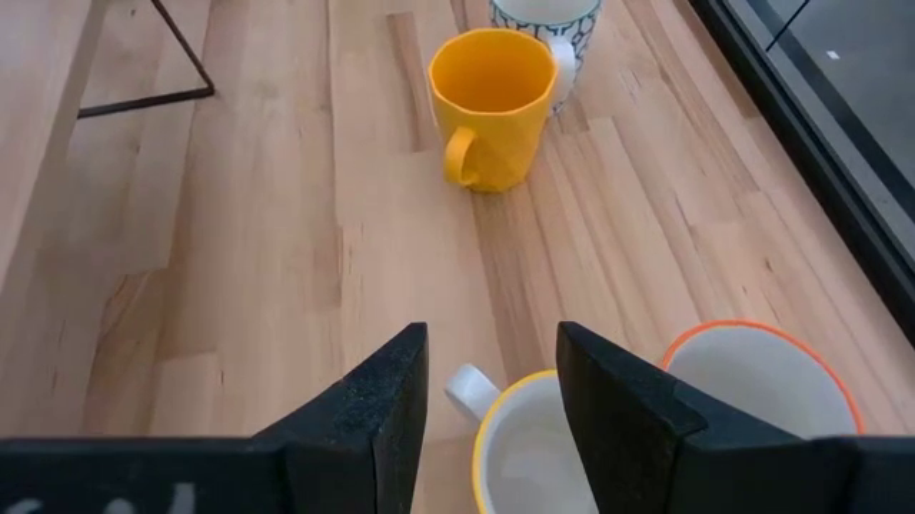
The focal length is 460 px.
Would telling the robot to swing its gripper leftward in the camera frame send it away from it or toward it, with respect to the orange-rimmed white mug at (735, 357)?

away from it

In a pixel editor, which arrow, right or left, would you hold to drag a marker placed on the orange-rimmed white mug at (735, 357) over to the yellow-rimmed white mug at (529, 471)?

left

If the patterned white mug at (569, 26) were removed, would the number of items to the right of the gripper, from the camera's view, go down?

yes

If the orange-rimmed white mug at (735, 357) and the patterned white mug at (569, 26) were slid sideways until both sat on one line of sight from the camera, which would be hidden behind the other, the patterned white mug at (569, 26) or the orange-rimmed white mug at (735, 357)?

the patterned white mug

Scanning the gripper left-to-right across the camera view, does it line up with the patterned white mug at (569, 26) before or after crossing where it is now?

after

